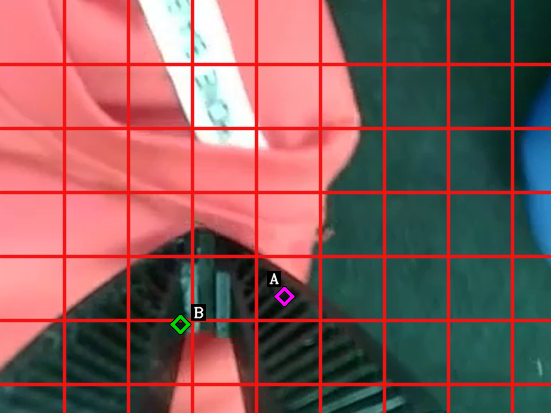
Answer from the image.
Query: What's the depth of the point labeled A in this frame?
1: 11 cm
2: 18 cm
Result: 1: 11 cm
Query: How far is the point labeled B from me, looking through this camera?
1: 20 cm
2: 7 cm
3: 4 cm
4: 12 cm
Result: 4: 12 cm
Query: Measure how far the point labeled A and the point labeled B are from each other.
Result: 2 cm
